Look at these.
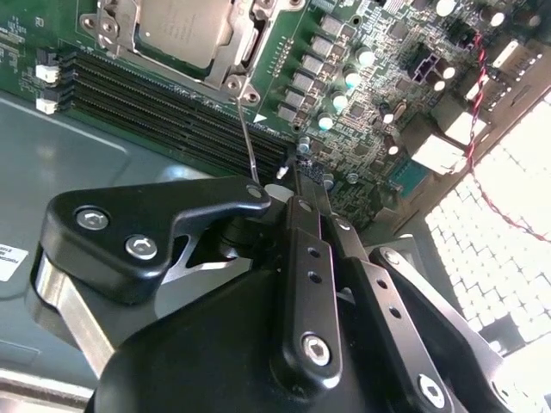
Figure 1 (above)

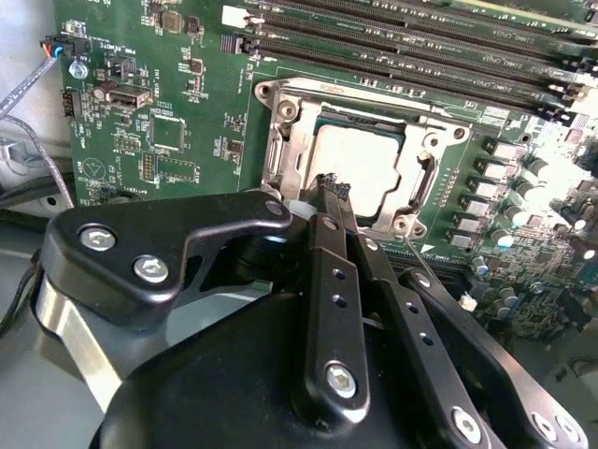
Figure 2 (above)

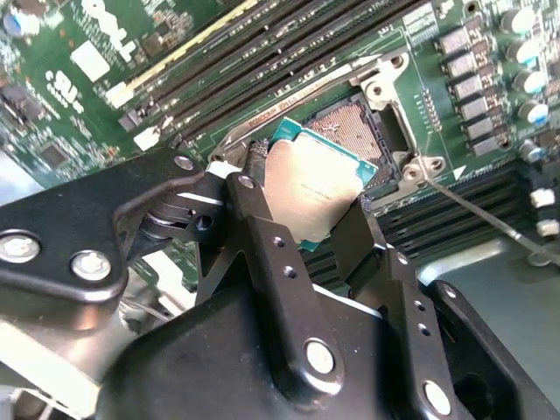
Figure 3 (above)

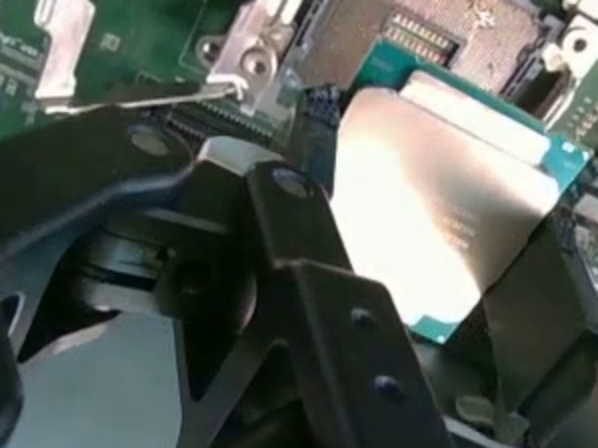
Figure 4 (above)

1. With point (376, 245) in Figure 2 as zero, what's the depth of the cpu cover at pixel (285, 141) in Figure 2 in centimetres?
approx. 5.0 cm
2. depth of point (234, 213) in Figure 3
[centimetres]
approx. 9.8 cm
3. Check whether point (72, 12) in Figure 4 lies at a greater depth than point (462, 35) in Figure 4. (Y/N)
N
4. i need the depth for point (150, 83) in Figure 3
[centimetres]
approx. 15.0 cm
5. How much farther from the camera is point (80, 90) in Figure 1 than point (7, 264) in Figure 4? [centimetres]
11.8 cm
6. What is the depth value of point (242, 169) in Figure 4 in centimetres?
approx. 12.3 cm
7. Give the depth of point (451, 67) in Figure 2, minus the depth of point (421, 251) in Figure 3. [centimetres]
-4.1 cm
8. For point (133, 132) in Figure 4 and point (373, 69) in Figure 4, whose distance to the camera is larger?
point (373, 69) in Figure 4
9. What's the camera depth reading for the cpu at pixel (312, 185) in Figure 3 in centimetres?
approx. 14.6 cm
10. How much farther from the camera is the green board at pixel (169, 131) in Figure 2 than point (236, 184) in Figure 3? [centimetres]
7.6 cm
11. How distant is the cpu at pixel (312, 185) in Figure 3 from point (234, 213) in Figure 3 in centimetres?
approx. 5.6 cm
